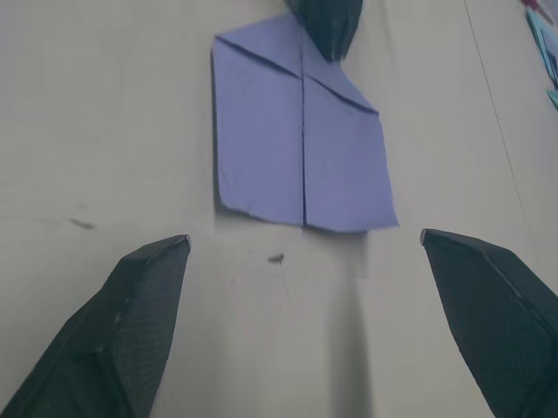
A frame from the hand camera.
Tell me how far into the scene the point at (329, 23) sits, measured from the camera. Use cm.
Its depth is about 17.5cm.
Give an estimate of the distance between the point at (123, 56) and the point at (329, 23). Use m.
My estimate is 0.107m.
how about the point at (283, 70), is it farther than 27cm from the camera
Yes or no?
No.
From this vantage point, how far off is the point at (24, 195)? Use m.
I'd estimate 0.088m.
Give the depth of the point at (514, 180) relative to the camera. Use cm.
Depth: 27.3cm.
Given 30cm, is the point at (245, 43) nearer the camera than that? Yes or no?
Yes.
